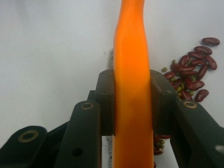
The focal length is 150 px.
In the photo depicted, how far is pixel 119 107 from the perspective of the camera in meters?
0.085

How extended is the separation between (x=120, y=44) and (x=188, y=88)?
96 mm

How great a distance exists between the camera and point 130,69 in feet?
0.260

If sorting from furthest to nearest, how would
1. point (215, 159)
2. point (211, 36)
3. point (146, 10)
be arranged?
point (146, 10)
point (211, 36)
point (215, 159)

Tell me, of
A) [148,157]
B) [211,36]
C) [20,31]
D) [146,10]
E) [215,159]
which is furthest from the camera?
[20,31]

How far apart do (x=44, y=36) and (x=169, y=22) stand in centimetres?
15.0

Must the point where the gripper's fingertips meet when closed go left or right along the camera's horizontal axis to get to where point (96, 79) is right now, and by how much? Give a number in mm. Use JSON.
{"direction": "left", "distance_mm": 30}

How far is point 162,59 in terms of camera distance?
0.155 m

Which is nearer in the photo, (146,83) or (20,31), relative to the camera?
(146,83)

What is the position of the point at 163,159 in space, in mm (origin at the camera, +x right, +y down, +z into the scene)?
(46, 68, 133)

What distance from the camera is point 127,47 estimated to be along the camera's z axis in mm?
79

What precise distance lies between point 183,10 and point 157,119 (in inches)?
5.64

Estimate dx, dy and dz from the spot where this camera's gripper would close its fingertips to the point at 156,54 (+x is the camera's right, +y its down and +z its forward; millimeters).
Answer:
(33, -37, 46)

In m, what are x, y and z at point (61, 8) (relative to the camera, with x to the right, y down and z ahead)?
(-0.065, -0.097, 0.198)

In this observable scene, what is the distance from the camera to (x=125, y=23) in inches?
3.16

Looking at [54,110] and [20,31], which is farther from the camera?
[20,31]

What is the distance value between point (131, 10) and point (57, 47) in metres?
0.130

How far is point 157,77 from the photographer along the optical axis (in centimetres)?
9.1

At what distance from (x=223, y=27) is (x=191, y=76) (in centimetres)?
6.4

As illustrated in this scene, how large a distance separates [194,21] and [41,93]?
0.609 feet

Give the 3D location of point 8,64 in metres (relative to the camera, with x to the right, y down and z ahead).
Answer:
(-0.128, -0.024, 0.192)

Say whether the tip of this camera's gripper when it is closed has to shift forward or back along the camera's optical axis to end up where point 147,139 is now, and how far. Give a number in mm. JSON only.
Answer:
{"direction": "back", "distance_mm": 29}

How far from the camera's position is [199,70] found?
144 mm

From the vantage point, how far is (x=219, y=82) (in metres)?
0.139

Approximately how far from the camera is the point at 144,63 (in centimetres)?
8.1

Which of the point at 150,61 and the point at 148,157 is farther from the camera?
the point at 150,61

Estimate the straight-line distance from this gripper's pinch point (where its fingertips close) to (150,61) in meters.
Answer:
0.060
